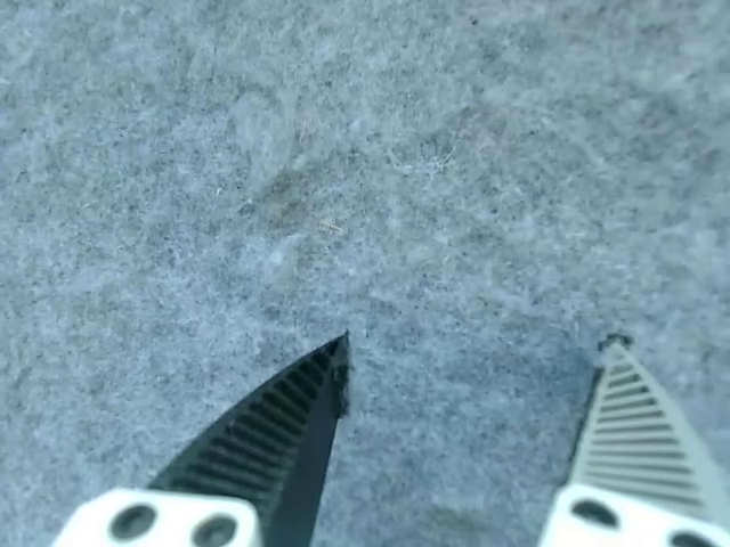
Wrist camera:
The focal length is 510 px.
If I'm looking through this camera, how far away is the point at column 168, row 318? (Unit: inches) Just the number.
=> 6.1
How far does the point at column 510, row 55 lie from the point of view of this shot? (Unit: inches) Just the number.
=> 5.0
Please tell me the depth of the point at column 208, row 70 as seen from the camera. (Unit: inches) Just the number.
=> 6.1
The point at column 551, row 466 is how far from the camera? (Unit: inches) Just the number.
=> 4.8
Camera distance of the point at column 363, row 324? (Unit: inches) Just the number.
=> 5.4
How far from the camera would you say the point at column 505, row 374 is? (Unit: inches) Just the number.
=> 4.9
